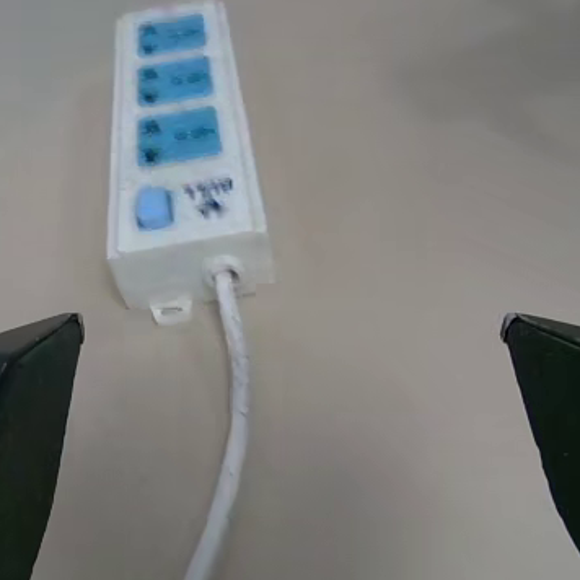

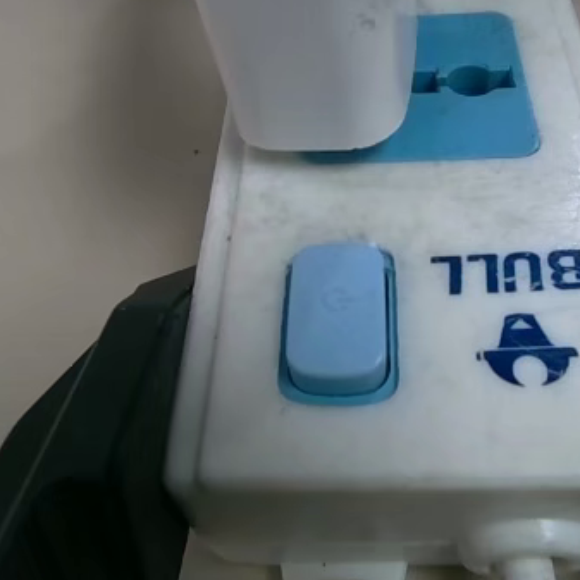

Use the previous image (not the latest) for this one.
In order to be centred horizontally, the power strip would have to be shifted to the right.
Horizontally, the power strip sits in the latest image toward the right.
